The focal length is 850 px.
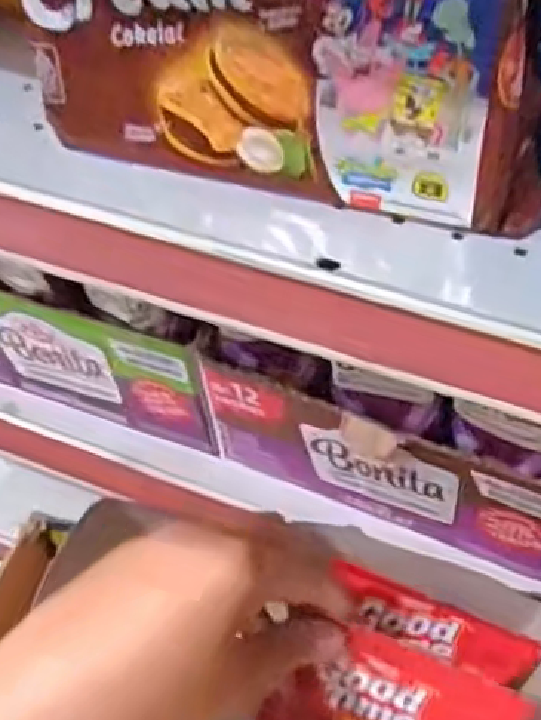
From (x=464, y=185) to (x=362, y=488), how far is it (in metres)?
0.191

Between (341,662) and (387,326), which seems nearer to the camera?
(341,662)

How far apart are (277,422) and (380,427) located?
6.8 centimetres

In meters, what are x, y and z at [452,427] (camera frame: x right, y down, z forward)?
(0.088, 0.033, 0.400)

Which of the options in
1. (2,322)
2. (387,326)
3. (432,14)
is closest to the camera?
(432,14)

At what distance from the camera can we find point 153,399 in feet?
1.644

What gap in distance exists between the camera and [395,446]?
40.1cm

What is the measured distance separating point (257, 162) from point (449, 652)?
0.215 m

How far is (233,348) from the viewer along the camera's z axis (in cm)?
44.5

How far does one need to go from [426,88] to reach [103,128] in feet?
0.467

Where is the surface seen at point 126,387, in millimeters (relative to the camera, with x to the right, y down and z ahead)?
(-82, 18, 504)

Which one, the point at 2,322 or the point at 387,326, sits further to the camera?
the point at 2,322

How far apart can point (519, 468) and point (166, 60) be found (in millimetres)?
224

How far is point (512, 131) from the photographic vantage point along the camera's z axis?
0.302 metres

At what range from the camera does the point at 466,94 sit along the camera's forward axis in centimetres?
30.1

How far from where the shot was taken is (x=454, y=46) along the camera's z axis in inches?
11.61

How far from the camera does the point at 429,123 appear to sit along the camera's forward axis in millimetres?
313

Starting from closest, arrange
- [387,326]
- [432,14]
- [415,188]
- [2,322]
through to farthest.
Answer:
[432,14] → [415,188] → [387,326] → [2,322]

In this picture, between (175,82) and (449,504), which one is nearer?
(175,82)

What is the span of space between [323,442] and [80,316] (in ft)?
0.495

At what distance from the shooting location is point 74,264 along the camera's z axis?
1.503ft

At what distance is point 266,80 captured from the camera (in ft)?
1.093

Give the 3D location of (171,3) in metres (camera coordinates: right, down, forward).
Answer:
(-0.034, -0.127, 0.334)
